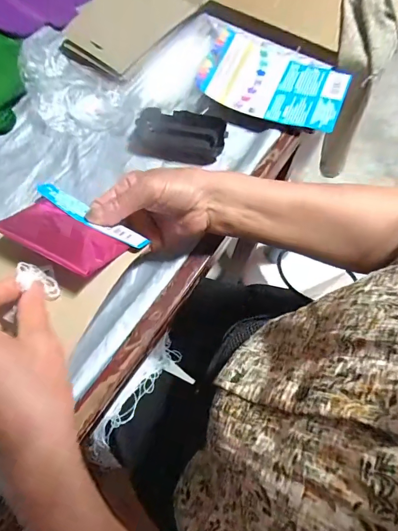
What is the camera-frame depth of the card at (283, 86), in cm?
48.0
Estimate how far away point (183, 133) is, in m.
0.45
